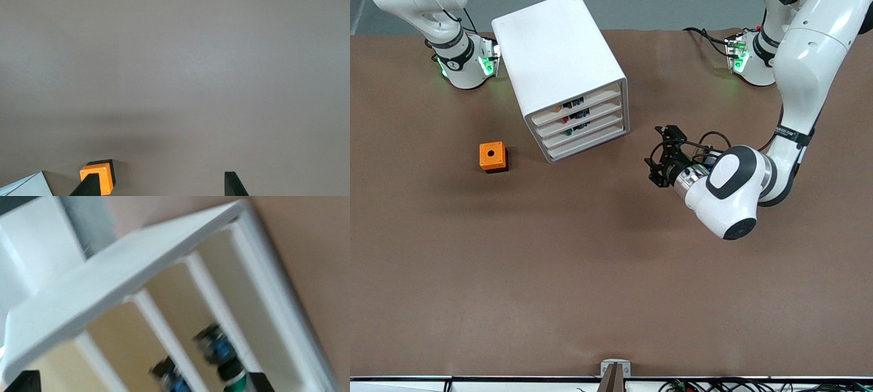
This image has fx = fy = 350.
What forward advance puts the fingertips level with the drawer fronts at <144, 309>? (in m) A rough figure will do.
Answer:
0.17 m.
